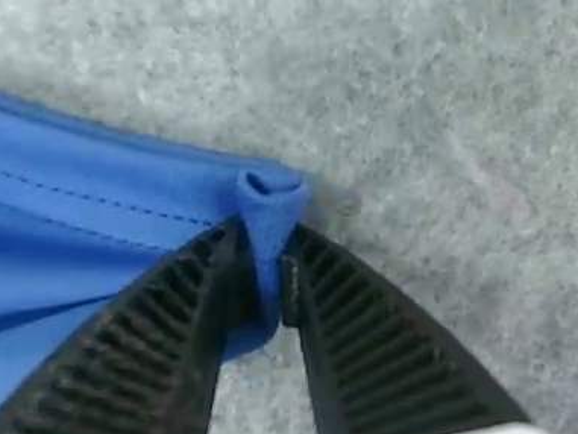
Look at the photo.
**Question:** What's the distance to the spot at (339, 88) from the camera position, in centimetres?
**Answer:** 11.6

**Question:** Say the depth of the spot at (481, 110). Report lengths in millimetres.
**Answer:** 118

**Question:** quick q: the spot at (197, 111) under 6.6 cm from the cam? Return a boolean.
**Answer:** false

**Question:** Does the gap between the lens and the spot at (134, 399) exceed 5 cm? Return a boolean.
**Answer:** true

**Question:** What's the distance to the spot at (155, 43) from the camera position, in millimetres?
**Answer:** 114

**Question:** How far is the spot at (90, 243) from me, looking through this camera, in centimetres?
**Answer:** 12.0

